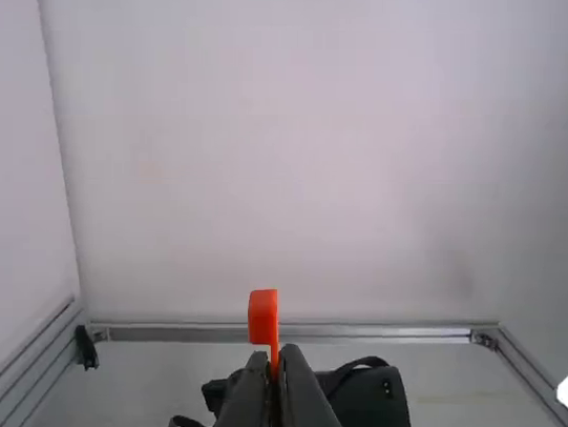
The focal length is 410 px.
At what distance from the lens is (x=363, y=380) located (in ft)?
0.852

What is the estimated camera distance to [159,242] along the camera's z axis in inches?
37.33

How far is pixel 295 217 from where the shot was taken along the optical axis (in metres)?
0.935

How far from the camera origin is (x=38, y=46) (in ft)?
2.616

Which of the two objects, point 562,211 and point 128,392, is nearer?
point 128,392

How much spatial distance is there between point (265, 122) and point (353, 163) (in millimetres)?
211

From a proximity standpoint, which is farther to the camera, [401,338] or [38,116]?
[401,338]

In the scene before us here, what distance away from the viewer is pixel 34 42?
78.5 centimetres

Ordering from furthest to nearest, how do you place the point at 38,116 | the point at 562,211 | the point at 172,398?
the point at 562,211
the point at 172,398
the point at 38,116

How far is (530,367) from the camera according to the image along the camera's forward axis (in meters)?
0.904

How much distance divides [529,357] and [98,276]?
101.2cm

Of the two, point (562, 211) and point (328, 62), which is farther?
point (562, 211)

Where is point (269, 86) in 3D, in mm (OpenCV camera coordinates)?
(-31, -264, 859)

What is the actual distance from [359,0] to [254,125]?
1.055ft

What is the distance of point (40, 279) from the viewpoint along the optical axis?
31.36 inches

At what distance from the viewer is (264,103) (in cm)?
86.7

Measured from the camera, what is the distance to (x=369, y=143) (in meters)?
0.891

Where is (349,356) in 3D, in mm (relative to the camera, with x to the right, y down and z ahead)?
(153, 334, 960)

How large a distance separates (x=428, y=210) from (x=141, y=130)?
0.662 metres

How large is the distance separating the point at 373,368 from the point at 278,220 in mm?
679

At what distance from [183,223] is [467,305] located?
71.2 cm

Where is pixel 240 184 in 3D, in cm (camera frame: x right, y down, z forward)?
(-9.6, -6.4, 91.4)

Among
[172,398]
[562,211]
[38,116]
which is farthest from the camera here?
[562,211]
